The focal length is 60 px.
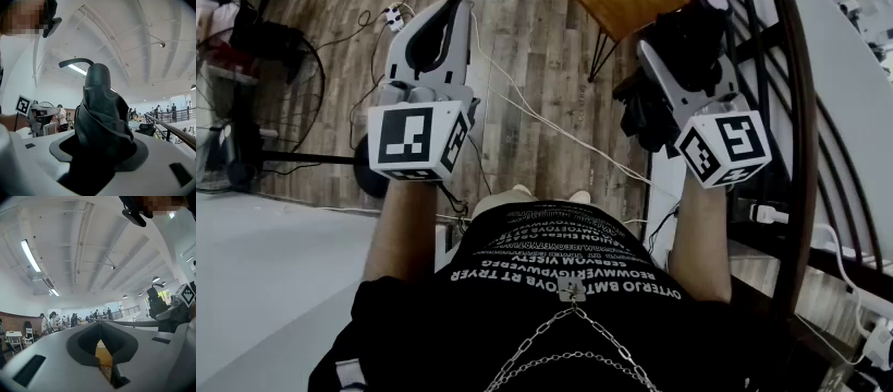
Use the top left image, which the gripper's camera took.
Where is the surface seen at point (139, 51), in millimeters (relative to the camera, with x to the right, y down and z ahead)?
(1672, -1864, 1645)

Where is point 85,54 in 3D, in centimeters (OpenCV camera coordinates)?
(-46.2, -163.7, 188.7)

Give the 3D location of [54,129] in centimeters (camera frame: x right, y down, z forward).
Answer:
(-182.9, 130.7, 189.2)

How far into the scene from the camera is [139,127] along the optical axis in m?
0.882

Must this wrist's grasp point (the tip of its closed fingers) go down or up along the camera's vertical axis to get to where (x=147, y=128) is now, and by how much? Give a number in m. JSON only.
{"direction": "down", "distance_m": 0.506}

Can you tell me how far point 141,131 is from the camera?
0.847 m

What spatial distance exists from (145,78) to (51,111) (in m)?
5.009

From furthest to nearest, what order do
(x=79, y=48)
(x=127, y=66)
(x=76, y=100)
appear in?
(x=76, y=100), (x=127, y=66), (x=79, y=48)

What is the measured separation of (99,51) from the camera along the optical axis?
1.804 m

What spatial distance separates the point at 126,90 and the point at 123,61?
3078 millimetres

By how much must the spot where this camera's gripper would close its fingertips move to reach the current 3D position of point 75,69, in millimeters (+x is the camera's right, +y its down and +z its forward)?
(-830, -1115, 1815)

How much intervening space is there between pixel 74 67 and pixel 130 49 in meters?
1.901

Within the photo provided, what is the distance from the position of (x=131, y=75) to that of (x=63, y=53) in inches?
147.33

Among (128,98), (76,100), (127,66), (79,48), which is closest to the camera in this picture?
(79,48)

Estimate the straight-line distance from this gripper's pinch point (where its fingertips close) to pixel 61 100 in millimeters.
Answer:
3173

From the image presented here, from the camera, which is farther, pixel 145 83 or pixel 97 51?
pixel 145 83

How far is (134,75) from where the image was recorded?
317.4 centimetres

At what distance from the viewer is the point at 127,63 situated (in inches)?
88.95

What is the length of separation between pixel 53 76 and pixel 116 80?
368.7 centimetres

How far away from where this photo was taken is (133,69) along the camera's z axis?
2655 mm

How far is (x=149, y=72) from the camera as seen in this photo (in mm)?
2690

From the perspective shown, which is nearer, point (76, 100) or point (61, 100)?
point (61, 100)

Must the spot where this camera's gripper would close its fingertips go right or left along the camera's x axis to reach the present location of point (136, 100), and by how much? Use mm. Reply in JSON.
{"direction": "right", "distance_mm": 3131}

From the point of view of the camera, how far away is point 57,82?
252.5 cm

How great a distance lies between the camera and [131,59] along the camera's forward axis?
2.061 meters

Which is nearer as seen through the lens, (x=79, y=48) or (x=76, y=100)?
(x=79, y=48)

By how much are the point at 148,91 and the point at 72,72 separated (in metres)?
5.285
